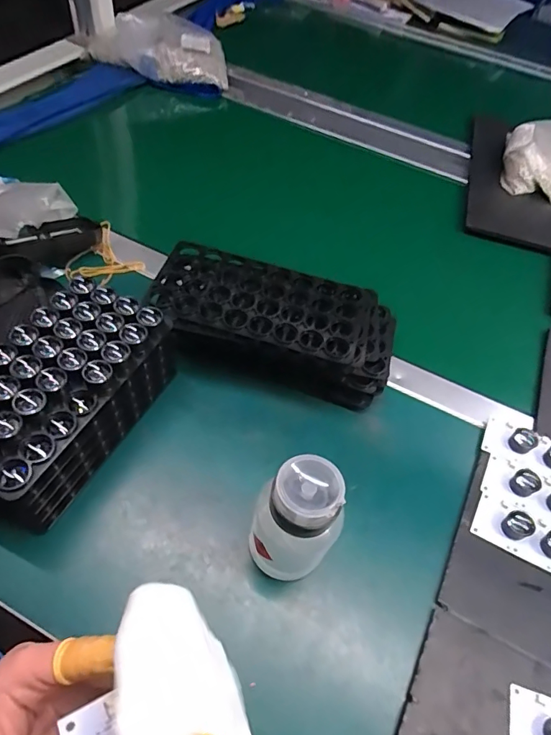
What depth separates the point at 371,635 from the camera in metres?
0.33

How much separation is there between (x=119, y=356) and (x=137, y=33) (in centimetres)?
75.7

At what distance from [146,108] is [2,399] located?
68.1cm

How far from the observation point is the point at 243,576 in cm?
35.0

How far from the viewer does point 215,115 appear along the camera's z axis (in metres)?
0.85

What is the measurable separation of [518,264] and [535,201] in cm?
15.6

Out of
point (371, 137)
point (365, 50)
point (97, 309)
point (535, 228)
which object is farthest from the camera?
point (365, 50)

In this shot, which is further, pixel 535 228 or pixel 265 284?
pixel 535 228

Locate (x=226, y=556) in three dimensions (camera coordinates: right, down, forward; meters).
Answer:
(-0.040, 0.155, 0.360)

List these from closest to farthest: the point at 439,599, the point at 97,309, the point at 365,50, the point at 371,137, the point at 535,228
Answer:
the point at 439,599 < the point at 97,309 < the point at 535,228 < the point at 371,137 < the point at 365,50

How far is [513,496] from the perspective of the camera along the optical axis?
413mm

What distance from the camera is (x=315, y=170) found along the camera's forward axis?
817 mm

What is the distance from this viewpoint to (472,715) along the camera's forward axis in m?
0.30

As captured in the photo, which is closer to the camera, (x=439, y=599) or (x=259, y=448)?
(x=439, y=599)

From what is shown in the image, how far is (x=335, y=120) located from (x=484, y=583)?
73.0 cm

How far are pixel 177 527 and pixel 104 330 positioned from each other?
0.569ft

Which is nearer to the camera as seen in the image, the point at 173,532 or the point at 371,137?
the point at 173,532

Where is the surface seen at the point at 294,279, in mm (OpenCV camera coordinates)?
(17, -83, 464)

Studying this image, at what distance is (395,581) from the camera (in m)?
0.36

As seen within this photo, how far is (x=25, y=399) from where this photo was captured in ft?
1.07

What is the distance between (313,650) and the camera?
32.0 centimetres

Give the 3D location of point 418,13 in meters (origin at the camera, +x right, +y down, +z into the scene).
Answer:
(0.315, -0.776, 1.137)

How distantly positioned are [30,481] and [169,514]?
117 mm
